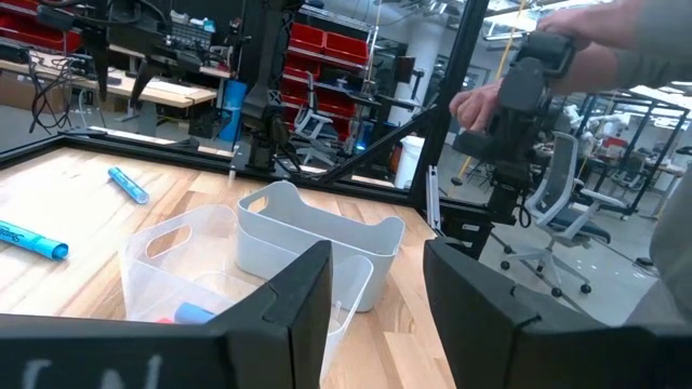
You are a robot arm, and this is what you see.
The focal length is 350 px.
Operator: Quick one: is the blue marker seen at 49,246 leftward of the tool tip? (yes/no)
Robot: Yes.
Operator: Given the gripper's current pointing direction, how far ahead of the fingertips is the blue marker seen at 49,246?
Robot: Looks like 22.1 cm.
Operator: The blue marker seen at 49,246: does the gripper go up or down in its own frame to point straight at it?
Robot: The gripper should go down.
